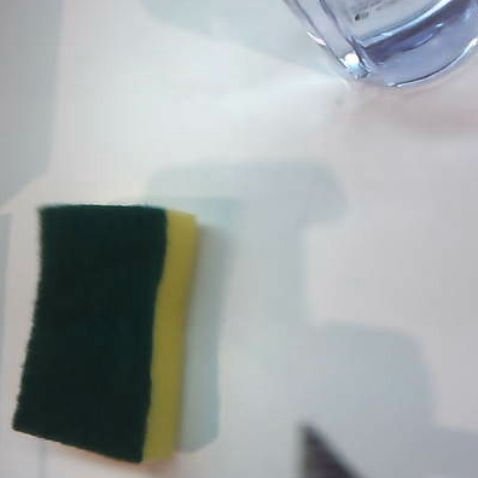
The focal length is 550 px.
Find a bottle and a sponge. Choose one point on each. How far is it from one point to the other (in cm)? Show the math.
Bottle: at (392, 1), depth ≈ 15.4 cm
Sponge: at (100, 391), depth ≈ 22.9 cm
Gap across the image ≈ 16.2 cm
Depth gap = 22.9 - 15.4 = 7.5 cm
Total distance = sqrt(gap across the image^2 + depth gap^2) = sqrt(16.2^2 + 7.5^2) = 17.9 cm
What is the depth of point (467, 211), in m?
0.191
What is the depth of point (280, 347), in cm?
21.9
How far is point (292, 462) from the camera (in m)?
0.210
